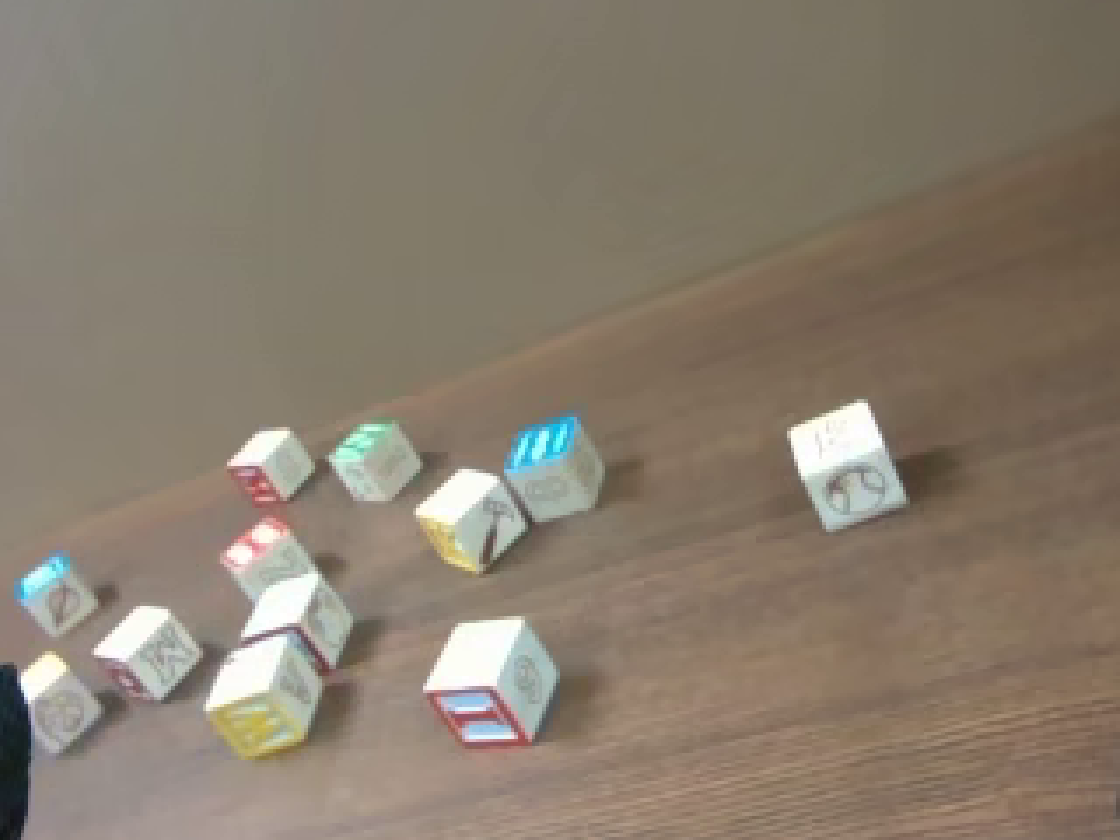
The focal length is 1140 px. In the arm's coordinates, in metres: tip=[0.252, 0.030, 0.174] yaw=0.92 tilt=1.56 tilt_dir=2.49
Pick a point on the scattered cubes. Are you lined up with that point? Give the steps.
Scattered cubes: pixel (488, 677)
Spot straight below the gripper: below the image
Error right in the image ≈ -0.107 m
Error up in the image ≈ 0.211 m
Image right, in the arm's axes = (cos(yaw), sin(yaw)) = (cos(0.92), sin(0.92)) = (0.606, 0.796)
Image up, in the arm's axes = (-sin(yaw), cos(yaw)) = (-0.796, 0.606)
Move = error right * image right + error up * image up = -0.107 * (0.606, 0.796) + 0.211 * (-0.796, 0.606) = (-0.233, 0.043) m
New position = tip + move = (0.252, 0.030) + (-0.233, 0.043) = (0.019, 0.073) m
Distance to move = sqrt((-0.233)^2 + 0.043^2) = 0.237 m
Lined up (within 0.02 m)? 0.237 >= 0.02, so no
